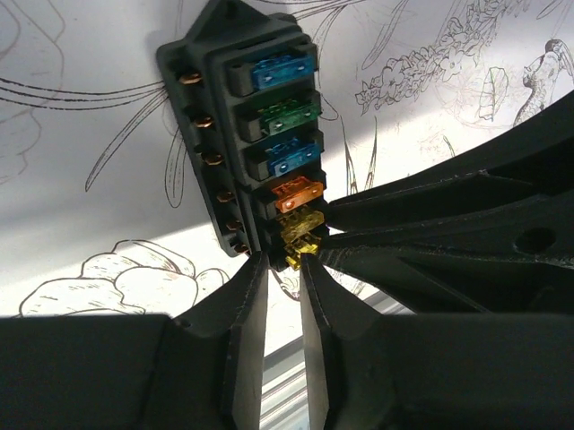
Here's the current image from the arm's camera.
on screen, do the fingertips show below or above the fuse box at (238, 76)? below
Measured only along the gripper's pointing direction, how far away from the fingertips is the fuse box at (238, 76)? about 1.5 centimetres
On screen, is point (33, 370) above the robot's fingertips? no
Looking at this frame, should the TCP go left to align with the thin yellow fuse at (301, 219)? no
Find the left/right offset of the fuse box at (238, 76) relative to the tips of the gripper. left: 0.8 centimetres
